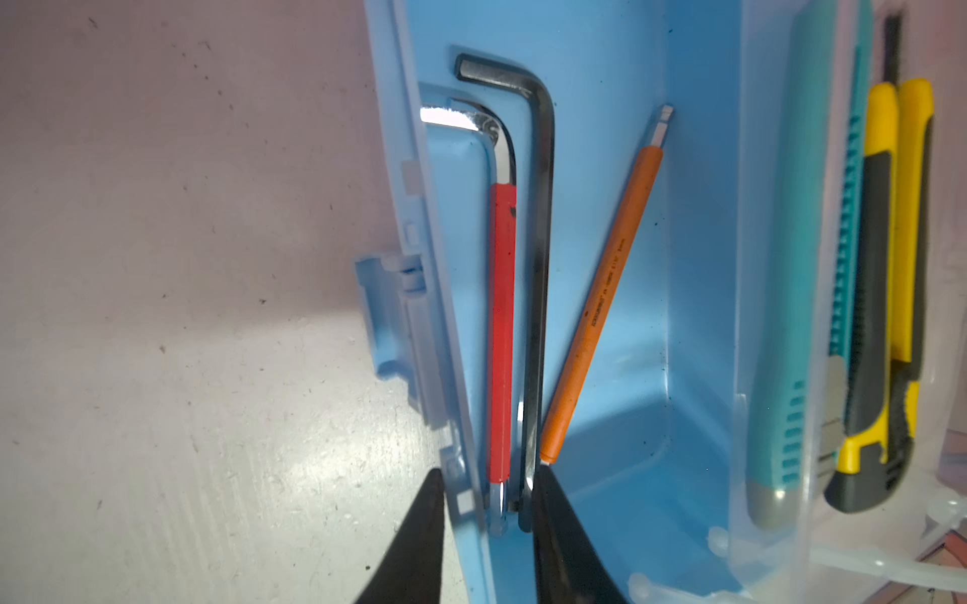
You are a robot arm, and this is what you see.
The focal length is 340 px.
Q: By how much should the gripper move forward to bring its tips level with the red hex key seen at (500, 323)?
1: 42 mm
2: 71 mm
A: 2
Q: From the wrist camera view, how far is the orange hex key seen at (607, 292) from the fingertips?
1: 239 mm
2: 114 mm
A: 2
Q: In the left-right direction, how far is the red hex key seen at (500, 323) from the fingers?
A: 8 mm right
